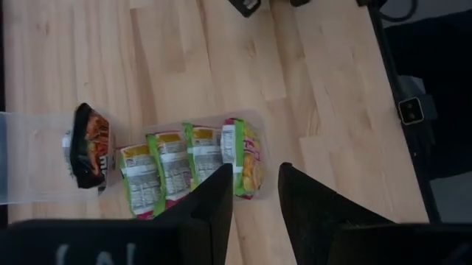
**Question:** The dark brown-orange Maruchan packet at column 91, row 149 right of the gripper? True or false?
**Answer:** false

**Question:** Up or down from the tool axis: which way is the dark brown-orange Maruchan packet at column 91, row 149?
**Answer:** down

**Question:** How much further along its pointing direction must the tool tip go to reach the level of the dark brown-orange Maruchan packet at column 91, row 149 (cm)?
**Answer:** 20.1 centimeters

